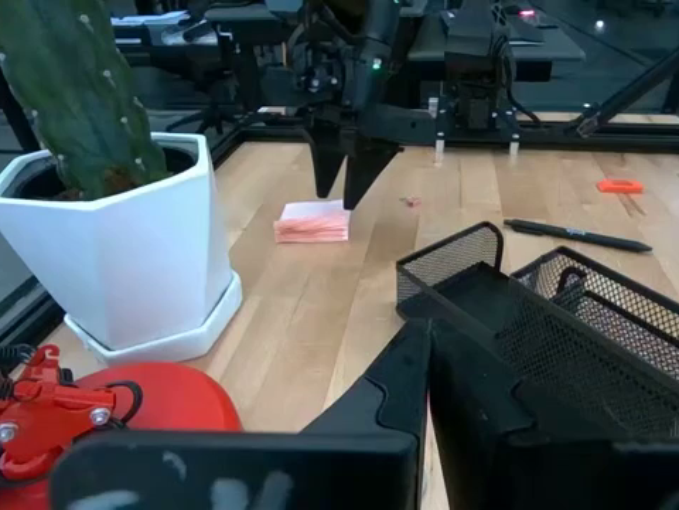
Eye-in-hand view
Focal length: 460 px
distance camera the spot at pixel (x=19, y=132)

264.3 centimetres

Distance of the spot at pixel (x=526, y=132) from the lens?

65.6 centimetres

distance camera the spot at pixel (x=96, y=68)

28.0 centimetres

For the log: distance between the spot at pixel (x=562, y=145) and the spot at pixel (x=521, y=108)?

8.2 centimetres

